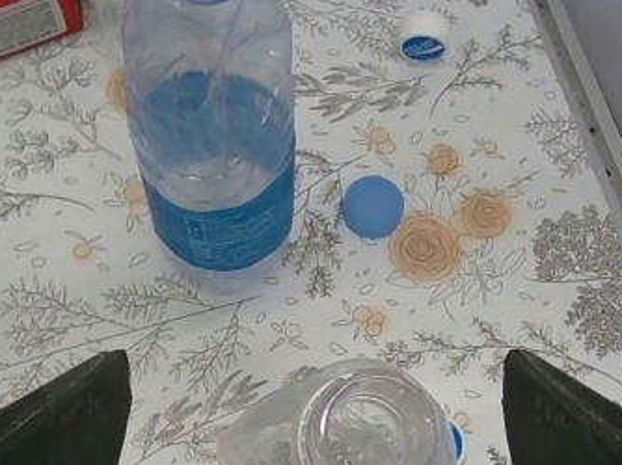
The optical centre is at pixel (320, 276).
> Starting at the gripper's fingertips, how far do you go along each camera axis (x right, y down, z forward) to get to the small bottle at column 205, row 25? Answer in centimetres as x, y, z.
(-3.1, -8.9, 5.3)
